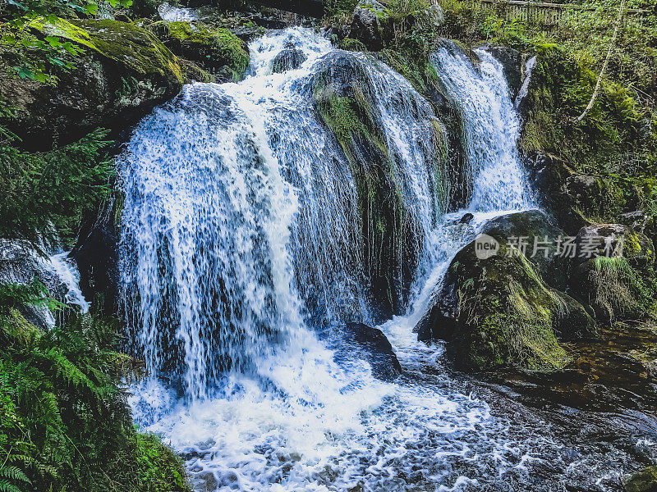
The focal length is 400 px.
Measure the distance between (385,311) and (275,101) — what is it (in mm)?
4997

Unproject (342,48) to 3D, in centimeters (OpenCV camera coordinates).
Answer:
(40, -589, 1194)

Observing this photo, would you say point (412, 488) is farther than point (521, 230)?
No

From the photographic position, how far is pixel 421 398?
5.58 m

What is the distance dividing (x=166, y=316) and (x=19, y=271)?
1.86 metres

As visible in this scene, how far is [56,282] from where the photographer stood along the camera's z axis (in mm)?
5352

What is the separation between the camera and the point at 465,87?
37.1ft

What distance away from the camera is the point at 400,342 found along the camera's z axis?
23.9 ft

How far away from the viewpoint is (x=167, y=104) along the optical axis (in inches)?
283

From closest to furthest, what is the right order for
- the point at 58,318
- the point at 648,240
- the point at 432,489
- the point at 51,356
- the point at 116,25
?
the point at 51,356 < the point at 432,489 < the point at 58,318 < the point at 116,25 < the point at 648,240

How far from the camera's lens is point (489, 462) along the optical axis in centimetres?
441

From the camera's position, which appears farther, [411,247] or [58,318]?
[411,247]

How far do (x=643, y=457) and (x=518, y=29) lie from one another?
46.8 ft

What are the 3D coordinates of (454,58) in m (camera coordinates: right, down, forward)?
(3.68, -5.48, 11.70)

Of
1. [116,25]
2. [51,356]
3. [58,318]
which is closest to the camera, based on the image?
[51,356]

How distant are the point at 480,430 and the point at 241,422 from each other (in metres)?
2.98

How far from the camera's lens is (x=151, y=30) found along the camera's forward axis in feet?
31.2

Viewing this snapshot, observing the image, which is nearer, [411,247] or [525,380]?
[525,380]

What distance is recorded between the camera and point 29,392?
83.0 inches

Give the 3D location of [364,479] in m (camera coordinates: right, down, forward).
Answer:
(0.37, 2.45, 4.20)

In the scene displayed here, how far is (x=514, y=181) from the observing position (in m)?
10.9

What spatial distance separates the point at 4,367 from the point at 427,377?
17.3 feet

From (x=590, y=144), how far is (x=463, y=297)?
8385 millimetres
